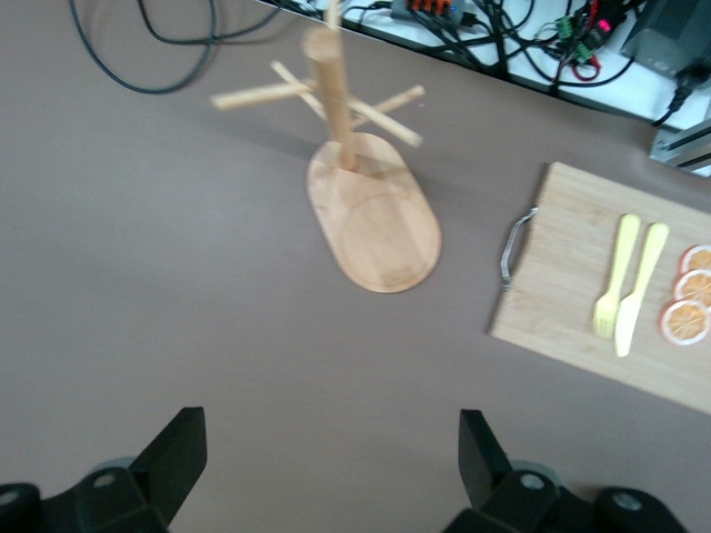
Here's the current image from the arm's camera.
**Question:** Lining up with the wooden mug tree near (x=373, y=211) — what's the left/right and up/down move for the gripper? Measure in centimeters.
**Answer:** Roughly 2.9 centimetres right and 10.5 centimetres up.

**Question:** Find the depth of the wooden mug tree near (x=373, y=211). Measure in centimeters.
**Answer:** 56.4 centimetres, roughly.

